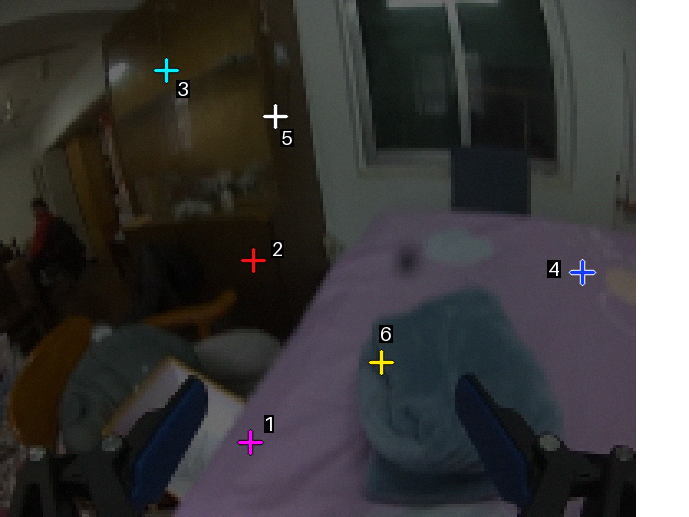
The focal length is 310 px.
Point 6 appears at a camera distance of 0.9ft.
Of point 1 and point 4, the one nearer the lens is point 1.
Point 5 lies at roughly 4.2ft from the camera.
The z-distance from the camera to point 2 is 4.6ft.
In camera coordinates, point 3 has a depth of 4.3ft.
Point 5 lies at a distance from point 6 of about 4.2ft.
